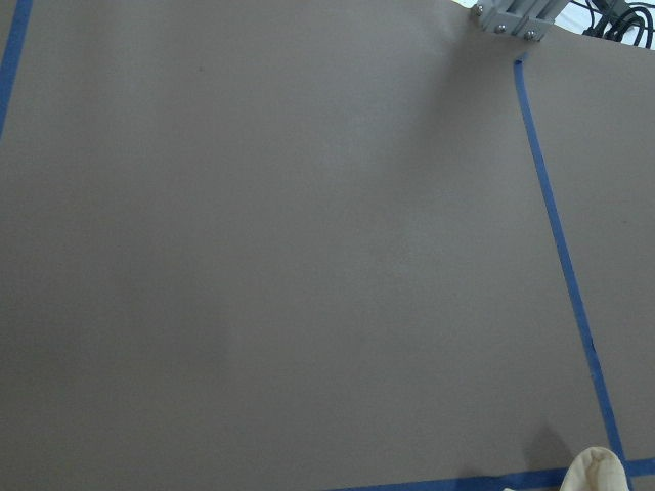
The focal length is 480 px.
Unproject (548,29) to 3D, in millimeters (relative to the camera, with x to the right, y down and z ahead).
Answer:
(205, -204, 441)

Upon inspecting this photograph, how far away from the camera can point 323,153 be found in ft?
1.132

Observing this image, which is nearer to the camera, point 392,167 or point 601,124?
point 392,167

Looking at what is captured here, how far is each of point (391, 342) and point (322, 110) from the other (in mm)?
179

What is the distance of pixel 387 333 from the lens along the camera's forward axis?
30.5cm

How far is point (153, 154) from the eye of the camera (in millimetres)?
308

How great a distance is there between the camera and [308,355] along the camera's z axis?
286 millimetres

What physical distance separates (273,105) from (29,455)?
0.260m

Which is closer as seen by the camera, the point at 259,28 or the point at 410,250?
the point at 410,250

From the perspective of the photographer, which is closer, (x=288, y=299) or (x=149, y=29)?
(x=288, y=299)

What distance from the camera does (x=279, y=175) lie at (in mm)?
328

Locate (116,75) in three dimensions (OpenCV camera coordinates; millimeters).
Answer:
(-144, -118, 323)

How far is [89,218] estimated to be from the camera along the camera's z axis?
28.2 centimetres

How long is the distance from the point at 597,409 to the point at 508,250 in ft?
0.407

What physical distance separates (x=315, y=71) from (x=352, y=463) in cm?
28.1

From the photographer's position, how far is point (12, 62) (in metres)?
0.306

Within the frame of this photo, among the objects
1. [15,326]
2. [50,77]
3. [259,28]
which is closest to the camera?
[15,326]

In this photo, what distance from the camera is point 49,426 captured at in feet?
0.778

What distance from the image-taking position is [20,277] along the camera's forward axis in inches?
10.21

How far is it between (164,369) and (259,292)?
0.070 m

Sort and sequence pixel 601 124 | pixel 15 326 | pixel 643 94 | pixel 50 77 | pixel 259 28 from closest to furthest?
pixel 15 326
pixel 50 77
pixel 259 28
pixel 601 124
pixel 643 94

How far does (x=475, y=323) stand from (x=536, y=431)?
0.077 m

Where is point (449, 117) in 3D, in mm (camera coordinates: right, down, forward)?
(100, -108, 392)
